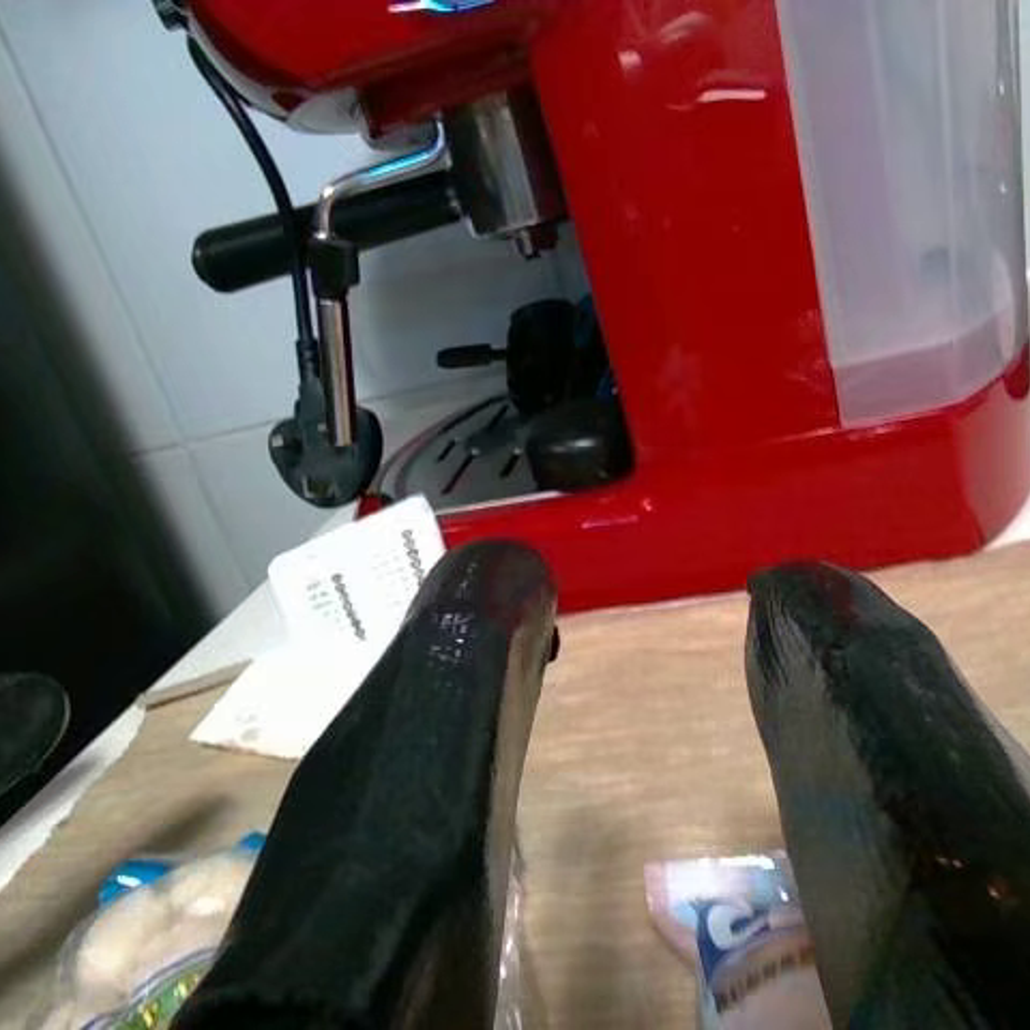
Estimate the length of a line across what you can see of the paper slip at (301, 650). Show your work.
True size ≈ 9.5 cm
Opposite edges: (244, 749), (386, 507)
Size in pixels = √((386 - 244)² + (749 - 507)²) = 281 px
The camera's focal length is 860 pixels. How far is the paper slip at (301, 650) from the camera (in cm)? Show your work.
Depth = focal length × true size / size in pixels = 860 × 9.5 / 281 = 29.1 cm
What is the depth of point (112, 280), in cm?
57.4
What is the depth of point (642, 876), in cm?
18.7
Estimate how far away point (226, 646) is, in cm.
36.7
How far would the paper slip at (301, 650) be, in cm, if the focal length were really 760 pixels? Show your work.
Depth = focal length × true size / size in pixels = 760 × 9.5 / 281 = 25.7 cm
